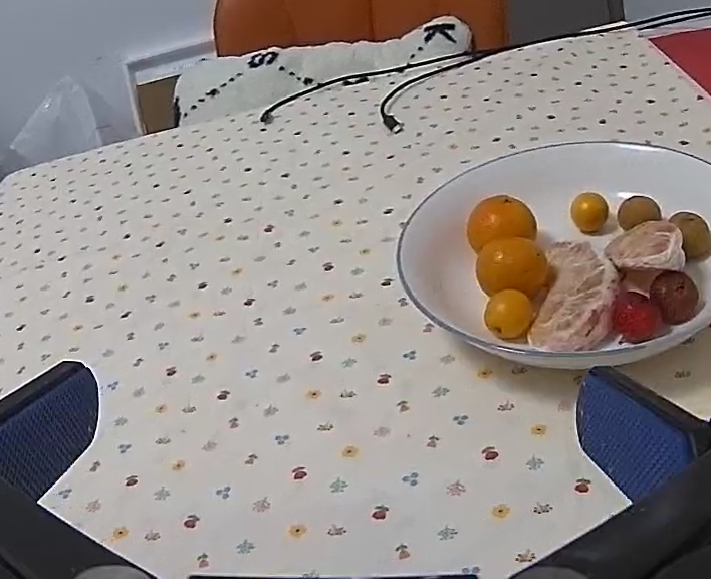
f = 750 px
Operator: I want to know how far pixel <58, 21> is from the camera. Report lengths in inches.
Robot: 72.4 in
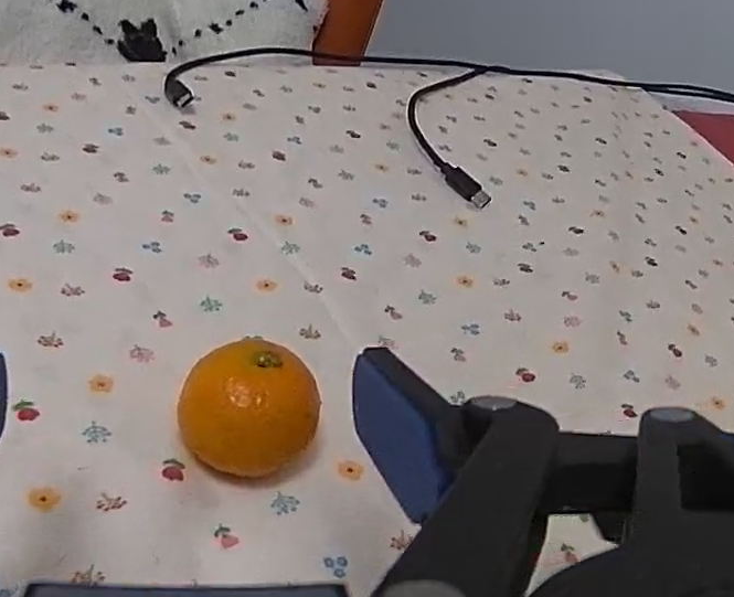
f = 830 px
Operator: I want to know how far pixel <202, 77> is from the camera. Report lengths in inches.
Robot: 16.8 in
